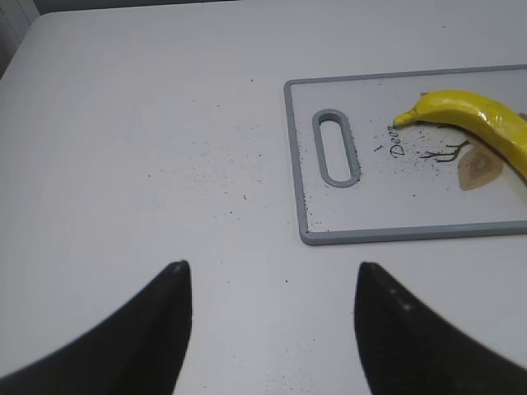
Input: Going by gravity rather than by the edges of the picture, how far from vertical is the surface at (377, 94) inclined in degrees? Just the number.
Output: 89
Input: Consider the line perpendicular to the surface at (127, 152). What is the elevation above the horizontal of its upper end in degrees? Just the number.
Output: 90
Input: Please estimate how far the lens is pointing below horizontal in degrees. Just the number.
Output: 55
